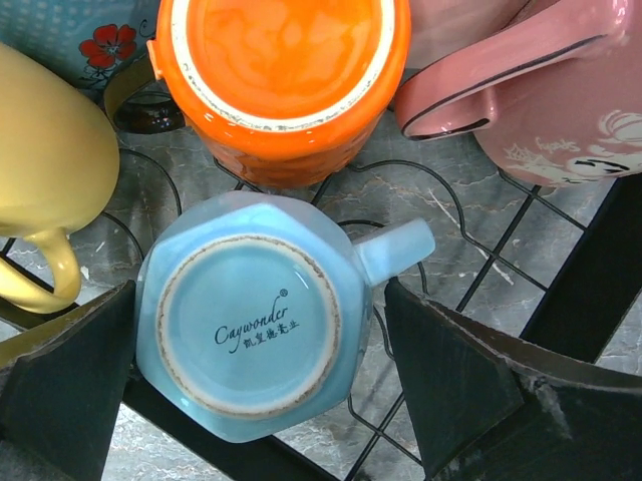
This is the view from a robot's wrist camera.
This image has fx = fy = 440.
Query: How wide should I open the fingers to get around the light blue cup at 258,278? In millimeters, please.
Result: 65 millimeters
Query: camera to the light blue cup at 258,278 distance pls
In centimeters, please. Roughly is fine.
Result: 12 centimeters
